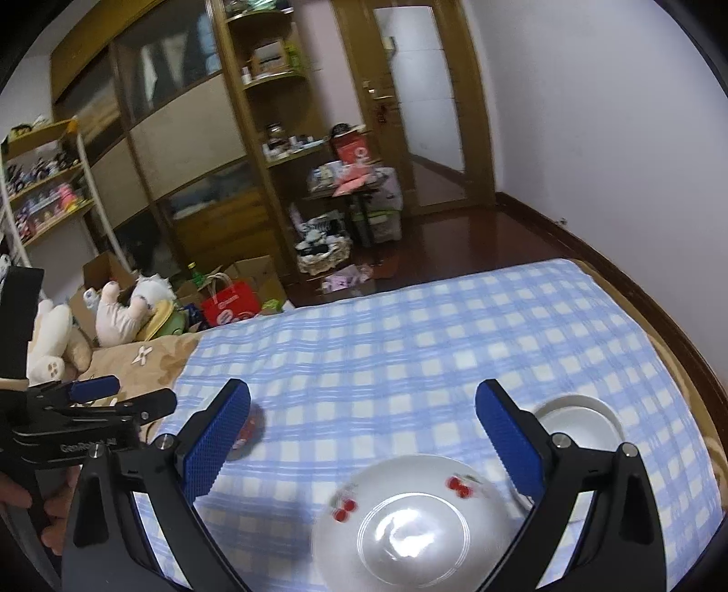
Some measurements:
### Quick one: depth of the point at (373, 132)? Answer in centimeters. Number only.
163.1

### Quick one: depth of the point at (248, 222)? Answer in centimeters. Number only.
139.5

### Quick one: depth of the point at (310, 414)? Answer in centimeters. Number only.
36.3

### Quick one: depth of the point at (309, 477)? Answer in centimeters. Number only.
29.3

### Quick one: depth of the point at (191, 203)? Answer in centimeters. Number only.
133.1

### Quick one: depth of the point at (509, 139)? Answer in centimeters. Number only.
152.4

